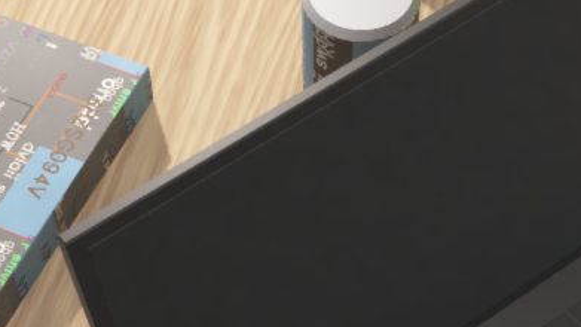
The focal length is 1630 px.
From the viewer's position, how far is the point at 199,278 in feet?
2.452

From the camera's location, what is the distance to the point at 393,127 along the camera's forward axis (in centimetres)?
77.5

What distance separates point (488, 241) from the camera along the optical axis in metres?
0.866

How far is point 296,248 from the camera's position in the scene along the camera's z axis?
777 millimetres

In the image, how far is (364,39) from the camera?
0.886m

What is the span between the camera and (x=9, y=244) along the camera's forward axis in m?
0.915

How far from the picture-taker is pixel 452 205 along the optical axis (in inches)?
32.76
